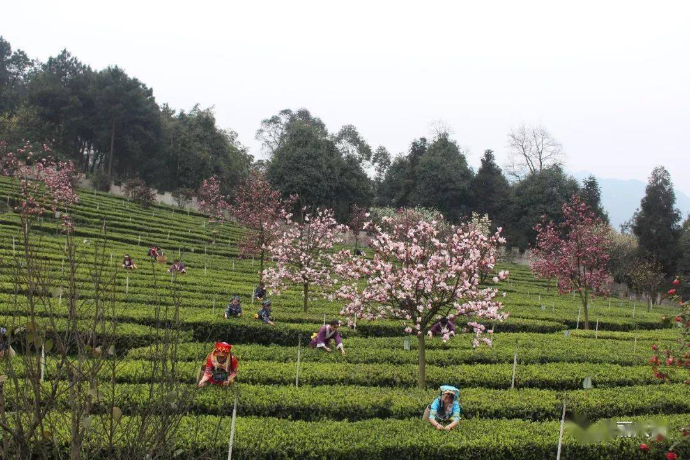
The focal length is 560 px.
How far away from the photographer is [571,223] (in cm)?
2536

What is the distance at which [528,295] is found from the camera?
34125mm

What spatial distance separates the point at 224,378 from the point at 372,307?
11.4 ft

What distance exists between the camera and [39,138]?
52281mm

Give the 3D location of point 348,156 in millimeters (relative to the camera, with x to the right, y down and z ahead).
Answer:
(359, -7484, 56781)

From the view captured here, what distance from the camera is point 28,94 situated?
185ft

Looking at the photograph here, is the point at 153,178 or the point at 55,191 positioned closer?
the point at 55,191

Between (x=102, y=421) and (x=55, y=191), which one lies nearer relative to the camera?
(x=102, y=421)

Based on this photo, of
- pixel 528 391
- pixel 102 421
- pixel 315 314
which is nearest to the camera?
pixel 102 421

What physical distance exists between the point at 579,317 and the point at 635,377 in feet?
42.1

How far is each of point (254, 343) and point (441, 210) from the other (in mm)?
45432

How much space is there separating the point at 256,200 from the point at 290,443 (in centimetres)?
2394

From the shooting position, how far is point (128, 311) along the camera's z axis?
671 inches

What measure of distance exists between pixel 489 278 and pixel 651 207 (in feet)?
62.6

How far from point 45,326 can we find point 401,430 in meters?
6.50

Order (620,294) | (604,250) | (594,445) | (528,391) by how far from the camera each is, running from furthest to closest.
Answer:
(620,294) > (604,250) > (528,391) > (594,445)

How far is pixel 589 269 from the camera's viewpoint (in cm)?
2488

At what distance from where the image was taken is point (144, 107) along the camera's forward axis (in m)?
57.4

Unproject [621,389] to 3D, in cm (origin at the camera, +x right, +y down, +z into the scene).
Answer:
(641, 370, 1288)

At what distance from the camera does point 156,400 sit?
453 cm

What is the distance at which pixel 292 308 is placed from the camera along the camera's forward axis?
2162 centimetres

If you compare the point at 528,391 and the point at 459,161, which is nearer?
the point at 528,391

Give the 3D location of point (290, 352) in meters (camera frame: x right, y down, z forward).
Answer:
(-1.40, 3.16, 14.26)
